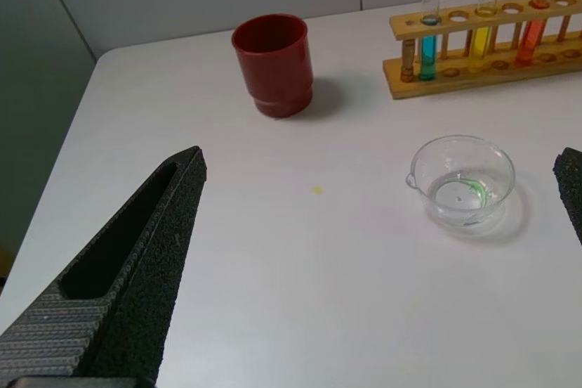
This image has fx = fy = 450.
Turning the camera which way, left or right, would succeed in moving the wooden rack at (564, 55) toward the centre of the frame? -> Right.
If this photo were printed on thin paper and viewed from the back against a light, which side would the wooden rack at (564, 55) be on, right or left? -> Left.
